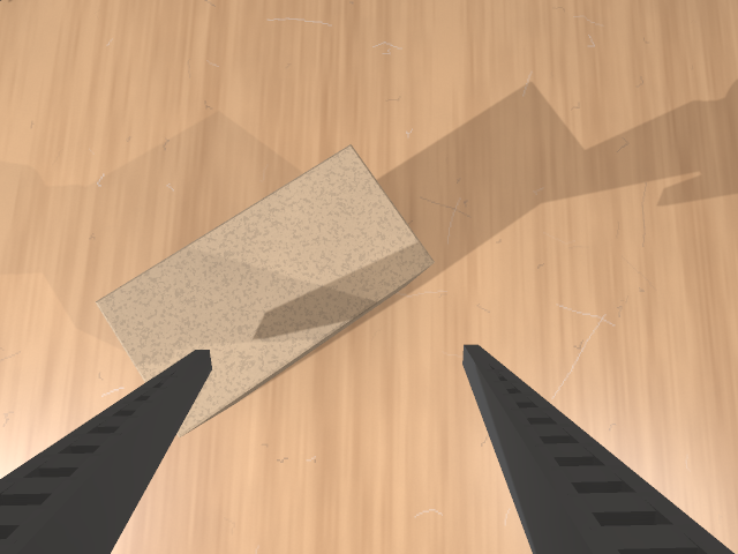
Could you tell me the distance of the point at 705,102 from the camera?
0.238 m

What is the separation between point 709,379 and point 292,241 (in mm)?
223

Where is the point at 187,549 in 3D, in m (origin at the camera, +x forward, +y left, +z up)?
(0.187, 0.081, -0.122)

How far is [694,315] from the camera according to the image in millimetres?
219

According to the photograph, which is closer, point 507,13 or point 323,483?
point 323,483

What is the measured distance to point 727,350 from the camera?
0.217 metres

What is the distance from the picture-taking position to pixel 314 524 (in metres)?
0.192

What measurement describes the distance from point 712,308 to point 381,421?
0.184 m

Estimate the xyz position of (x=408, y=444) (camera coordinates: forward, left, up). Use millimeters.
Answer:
(200, -19, -80)

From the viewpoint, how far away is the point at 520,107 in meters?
0.230

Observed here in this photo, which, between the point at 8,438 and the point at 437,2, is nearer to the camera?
the point at 8,438

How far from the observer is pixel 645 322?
8.51 inches

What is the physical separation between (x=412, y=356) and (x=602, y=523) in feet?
0.480

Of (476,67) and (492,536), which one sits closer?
(492,536)

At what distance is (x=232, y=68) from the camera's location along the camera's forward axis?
0.222m

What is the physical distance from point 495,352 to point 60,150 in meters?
0.241

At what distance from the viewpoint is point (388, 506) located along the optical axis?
19.5 cm
